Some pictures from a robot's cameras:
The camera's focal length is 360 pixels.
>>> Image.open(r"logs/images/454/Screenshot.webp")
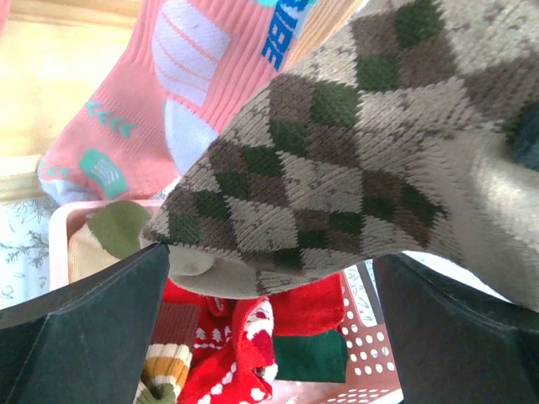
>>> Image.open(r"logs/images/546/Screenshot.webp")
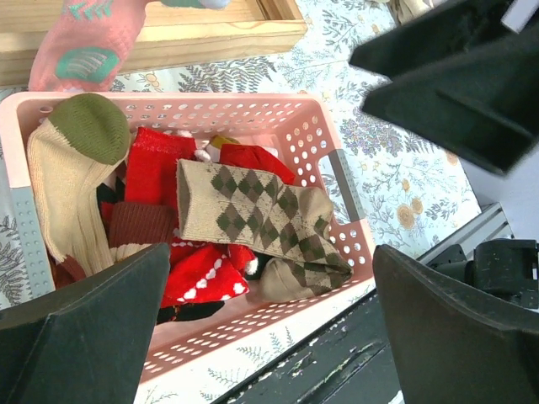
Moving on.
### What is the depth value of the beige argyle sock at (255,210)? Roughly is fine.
31 centimeters.

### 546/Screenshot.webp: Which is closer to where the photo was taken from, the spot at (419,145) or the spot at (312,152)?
The spot at (312,152).

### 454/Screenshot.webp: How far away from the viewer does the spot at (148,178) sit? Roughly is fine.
28 centimeters.

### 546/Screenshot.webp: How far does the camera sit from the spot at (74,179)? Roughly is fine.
27 centimeters.

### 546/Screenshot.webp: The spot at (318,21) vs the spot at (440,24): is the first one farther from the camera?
Yep.

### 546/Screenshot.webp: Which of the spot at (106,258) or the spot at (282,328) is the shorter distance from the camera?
The spot at (106,258).

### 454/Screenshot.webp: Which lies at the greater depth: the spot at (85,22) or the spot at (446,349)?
The spot at (85,22).

